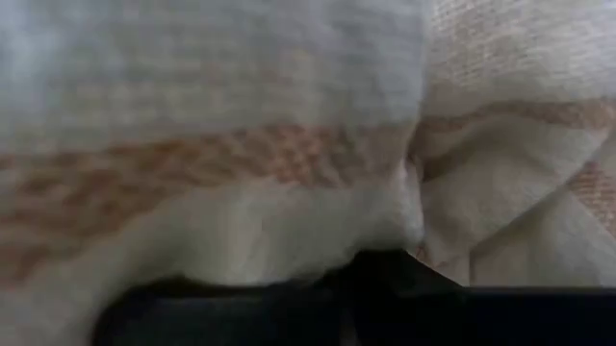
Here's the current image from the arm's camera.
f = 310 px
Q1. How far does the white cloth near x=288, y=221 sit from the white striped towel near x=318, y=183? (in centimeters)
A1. 1.0 cm

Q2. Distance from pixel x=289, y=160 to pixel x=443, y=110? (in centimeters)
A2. 5.3 cm

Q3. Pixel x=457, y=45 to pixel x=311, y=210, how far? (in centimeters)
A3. 6.1 cm

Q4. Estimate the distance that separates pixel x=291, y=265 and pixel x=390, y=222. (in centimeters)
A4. 2.6 cm

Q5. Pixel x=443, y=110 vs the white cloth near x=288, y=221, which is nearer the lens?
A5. The white cloth near x=288, y=221

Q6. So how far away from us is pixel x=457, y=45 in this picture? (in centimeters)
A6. 8.4 cm

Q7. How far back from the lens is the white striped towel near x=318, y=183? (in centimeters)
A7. 6.8 cm

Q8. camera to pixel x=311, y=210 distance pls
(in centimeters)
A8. 6.8 cm

